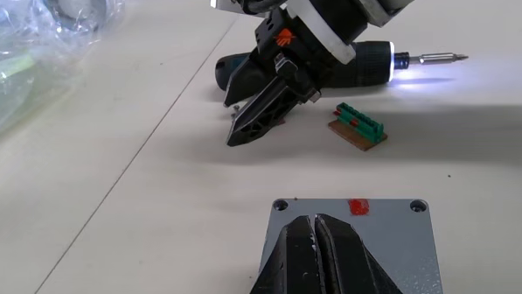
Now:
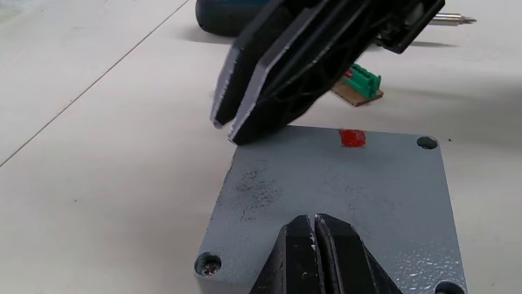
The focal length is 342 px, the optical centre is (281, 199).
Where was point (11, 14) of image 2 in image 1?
[61, 93]
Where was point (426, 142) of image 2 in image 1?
[417, 203]
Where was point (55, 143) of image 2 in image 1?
[115, 210]
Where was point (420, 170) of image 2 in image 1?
[413, 231]
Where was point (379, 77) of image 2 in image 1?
[381, 125]
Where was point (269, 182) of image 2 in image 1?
hidden
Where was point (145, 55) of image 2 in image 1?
[177, 119]
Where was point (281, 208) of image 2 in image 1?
hidden
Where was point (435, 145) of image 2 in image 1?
[425, 207]
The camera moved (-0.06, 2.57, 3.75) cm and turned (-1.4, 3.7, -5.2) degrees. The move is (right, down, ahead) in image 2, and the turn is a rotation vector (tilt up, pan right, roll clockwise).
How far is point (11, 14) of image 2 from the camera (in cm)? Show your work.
In image 1: (61, 93)
Lens distortion: too large to triangulate
Estimated depth: about 32.1 cm
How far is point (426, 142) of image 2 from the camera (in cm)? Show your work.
In image 1: (417, 203)
Lens distortion: small
Without the rotation = (417, 203) rotated by (1.4, -3.7, 5.2) degrees = (391, 206)
Parallax in y = 206 - 142 = 64 px
Pixels from centre = 206 - 199 = 7 px
Depth = (focal length * move down - pixels from centre * move ahead) / parallax = (342 * 2.57 - 7 * 3.75) / 64 = (878.94 - 26.25) / 64 = 852.69 / 64 = 13.3 cm
